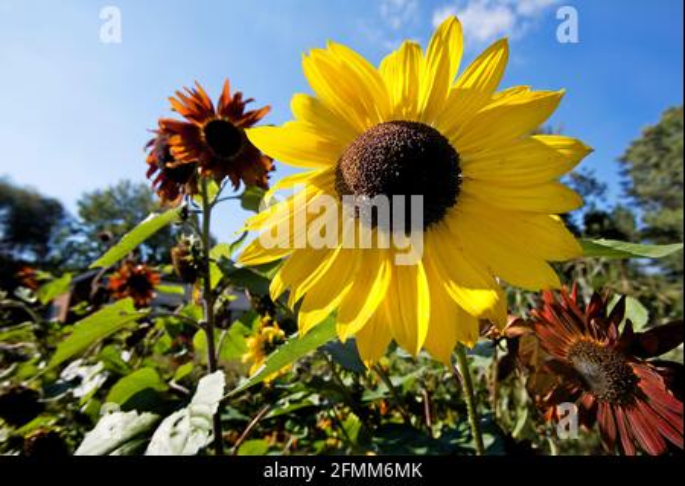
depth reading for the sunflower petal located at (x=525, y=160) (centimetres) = 28.7
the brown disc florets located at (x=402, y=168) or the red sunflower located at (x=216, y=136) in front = brown disc florets
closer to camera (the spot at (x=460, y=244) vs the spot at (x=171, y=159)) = spot at (x=460, y=244)
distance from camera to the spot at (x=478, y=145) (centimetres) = 30.9
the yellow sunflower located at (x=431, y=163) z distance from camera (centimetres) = 31.3
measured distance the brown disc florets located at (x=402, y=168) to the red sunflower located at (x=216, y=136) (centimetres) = 27.1
